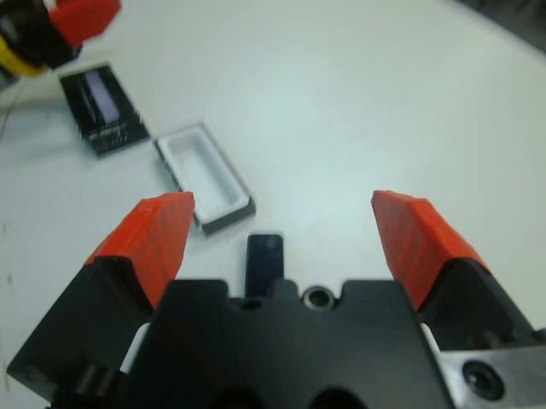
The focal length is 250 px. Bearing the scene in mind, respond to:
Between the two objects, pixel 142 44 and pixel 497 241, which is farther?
pixel 142 44

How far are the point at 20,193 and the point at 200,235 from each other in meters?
0.163

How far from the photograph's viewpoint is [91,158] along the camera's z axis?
23.8 cm

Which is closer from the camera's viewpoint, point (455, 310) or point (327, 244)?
point (455, 310)

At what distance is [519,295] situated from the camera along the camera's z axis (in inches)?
7.79

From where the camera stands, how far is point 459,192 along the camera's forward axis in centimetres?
24.3

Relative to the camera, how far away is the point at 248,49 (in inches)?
13.22

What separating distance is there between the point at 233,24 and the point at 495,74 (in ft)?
1.220

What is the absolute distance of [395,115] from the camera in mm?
290

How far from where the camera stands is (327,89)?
0.306 m

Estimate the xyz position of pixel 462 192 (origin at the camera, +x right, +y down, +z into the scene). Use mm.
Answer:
(174, -27, 243)

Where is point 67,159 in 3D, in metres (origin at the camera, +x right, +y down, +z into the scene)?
(-0.199, -0.057, 0.235)

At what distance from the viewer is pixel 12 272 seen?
0.600 feet

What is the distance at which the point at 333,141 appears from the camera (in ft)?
0.873

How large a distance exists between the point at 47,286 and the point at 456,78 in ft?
1.595

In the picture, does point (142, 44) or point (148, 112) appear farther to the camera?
point (142, 44)

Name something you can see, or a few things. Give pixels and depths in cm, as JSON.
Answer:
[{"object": "box", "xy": [202, 178], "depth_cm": 23.2}, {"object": "lid", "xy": [101, 107], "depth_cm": 23.7}]

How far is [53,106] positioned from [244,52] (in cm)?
22.8
